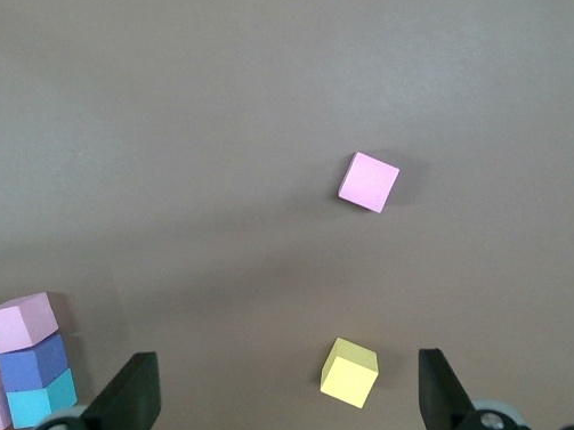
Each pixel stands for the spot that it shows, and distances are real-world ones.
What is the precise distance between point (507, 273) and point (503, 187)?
0.12 m

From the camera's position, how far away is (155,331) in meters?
0.70

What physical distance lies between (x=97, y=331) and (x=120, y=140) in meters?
0.30

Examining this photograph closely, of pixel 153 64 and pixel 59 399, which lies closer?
pixel 153 64

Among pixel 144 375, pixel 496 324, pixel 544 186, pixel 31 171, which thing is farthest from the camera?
pixel 31 171

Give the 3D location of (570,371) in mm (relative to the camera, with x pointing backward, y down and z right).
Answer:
(-633, 233, 421)

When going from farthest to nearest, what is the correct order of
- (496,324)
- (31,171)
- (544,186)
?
1. (31,171)
2. (496,324)
3. (544,186)

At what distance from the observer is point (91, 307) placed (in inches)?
27.86

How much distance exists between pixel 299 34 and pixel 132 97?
254 mm

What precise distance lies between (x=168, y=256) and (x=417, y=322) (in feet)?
1.26

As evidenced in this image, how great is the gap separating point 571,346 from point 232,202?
54.1cm

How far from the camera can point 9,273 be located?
71.4 cm

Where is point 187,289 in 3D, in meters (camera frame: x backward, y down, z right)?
(-0.682, 0.111, -0.148)

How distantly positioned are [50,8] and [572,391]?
0.94 meters

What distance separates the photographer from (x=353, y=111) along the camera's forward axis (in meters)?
0.60

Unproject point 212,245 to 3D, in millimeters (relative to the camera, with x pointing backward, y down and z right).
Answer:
(-665, 45, -109)

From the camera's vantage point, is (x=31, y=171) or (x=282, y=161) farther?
(x=31, y=171)

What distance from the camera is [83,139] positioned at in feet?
2.17

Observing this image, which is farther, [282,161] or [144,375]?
[282,161]

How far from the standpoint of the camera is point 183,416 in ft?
2.38

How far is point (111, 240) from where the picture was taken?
683mm

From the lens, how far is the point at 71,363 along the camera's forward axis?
730mm

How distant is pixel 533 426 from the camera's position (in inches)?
25.80
